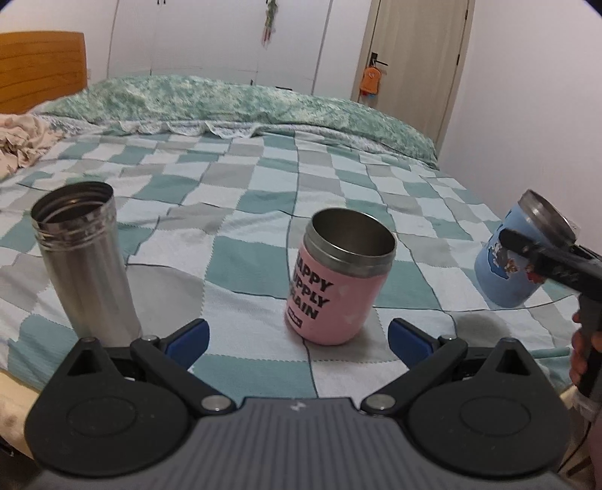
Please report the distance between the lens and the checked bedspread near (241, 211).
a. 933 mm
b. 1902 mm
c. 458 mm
c
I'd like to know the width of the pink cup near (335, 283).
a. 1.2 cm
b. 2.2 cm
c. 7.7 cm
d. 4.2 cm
c
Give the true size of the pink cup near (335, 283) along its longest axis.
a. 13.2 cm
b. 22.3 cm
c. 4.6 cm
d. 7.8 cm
a
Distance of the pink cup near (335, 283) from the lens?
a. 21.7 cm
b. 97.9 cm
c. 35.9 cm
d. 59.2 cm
a
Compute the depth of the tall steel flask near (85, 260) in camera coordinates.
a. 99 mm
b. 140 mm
b
